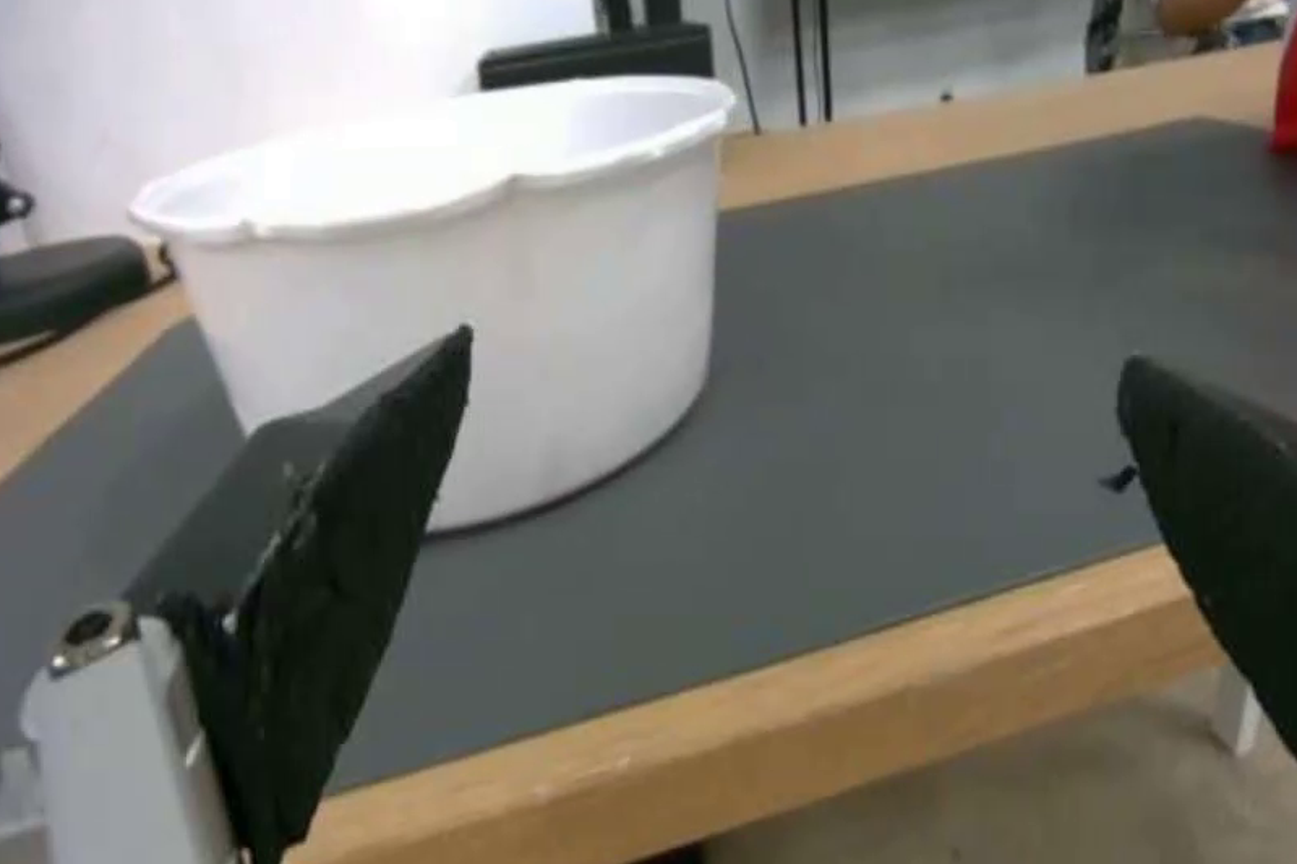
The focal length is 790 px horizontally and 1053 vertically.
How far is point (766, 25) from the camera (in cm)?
290.5
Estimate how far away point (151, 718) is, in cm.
6.2
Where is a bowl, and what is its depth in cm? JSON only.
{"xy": [470, 255], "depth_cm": 24.7}
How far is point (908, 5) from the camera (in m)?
2.999
